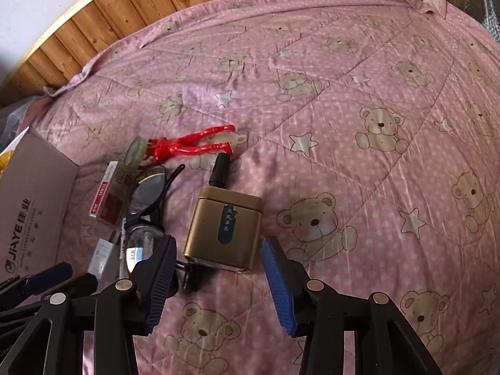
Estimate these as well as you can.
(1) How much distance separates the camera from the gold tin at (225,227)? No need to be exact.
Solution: 0.15 metres.
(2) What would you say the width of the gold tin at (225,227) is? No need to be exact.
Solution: 0.05 metres.
